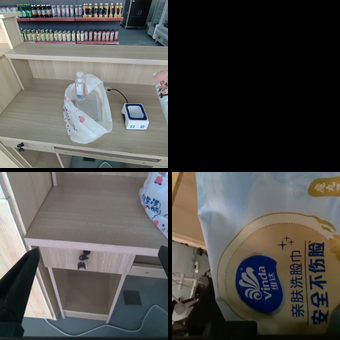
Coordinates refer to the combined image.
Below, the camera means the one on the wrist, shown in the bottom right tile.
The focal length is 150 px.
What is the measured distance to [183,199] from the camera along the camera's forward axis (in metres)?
0.74

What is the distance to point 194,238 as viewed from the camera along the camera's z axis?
2.638 ft

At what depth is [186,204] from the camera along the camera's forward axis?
0.75 metres

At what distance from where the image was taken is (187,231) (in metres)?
0.78

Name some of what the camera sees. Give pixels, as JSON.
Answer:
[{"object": "pack", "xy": [288, 256]}]

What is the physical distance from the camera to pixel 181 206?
73.8 centimetres
